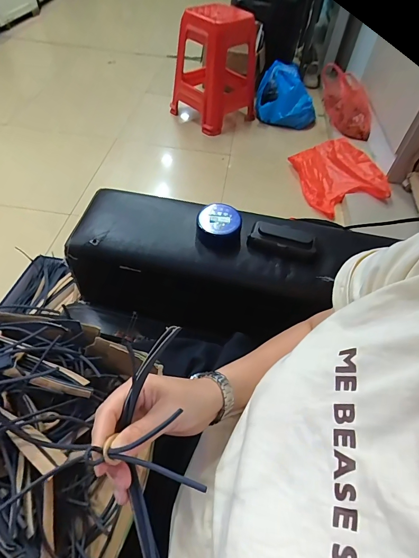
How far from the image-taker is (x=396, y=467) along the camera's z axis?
0.615 feet

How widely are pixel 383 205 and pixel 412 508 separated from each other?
136.2cm

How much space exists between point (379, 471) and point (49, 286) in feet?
3.365

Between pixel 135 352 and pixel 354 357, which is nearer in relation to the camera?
pixel 354 357

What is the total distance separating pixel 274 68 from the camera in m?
1.477

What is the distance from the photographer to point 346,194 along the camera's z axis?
136.8 cm

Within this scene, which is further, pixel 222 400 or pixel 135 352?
pixel 135 352

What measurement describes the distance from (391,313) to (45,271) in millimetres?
1079

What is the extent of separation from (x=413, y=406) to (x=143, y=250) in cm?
41.5

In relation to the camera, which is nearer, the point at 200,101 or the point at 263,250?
the point at 263,250

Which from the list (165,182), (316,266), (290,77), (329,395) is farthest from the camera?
(165,182)

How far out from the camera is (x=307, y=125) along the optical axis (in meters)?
1.719

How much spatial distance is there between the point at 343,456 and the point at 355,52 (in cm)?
169.7

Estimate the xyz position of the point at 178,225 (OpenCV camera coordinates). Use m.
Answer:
(-0.050, -0.088, 0.540)

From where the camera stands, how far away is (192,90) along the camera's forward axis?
1.567 meters

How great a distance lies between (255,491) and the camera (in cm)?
23.3

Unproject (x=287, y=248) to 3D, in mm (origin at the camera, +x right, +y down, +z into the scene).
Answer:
(117, -46, 502)

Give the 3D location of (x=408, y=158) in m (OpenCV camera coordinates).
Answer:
(0.775, -0.470, 1.287)

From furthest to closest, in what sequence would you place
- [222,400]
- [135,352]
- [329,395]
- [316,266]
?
[316,266] > [135,352] > [222,400] > [329,395]

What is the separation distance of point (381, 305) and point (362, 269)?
68 mm

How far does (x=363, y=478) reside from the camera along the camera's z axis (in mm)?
199

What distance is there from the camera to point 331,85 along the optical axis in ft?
5.266

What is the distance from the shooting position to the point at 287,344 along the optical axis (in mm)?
411
